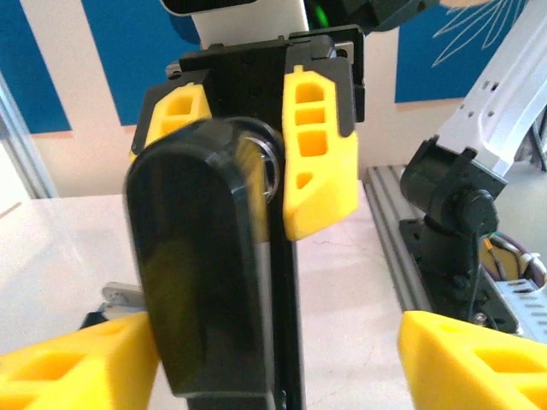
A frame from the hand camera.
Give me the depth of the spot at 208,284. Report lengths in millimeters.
It's about 76mm away.
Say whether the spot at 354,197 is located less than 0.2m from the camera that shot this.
yes
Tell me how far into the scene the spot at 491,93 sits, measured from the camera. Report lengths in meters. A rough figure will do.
Depth: 0.31m.
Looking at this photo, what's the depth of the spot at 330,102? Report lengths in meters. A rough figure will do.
That's 0.12m.
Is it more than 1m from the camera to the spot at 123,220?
no
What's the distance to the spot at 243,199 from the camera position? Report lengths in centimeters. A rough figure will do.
Its depth is about 7cm.
